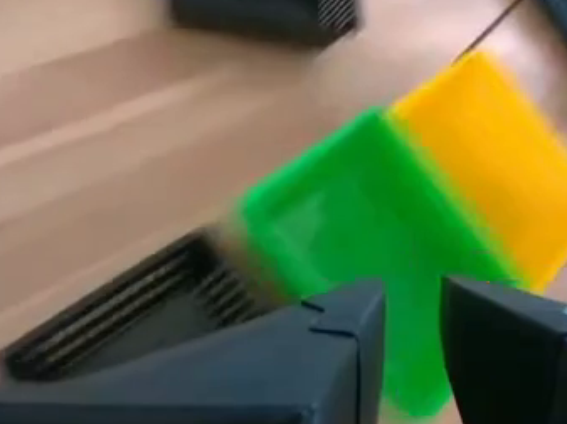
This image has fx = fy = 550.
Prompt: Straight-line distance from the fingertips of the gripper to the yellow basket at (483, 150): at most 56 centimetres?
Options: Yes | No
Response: Yes

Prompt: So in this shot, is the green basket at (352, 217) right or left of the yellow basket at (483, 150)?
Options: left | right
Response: left

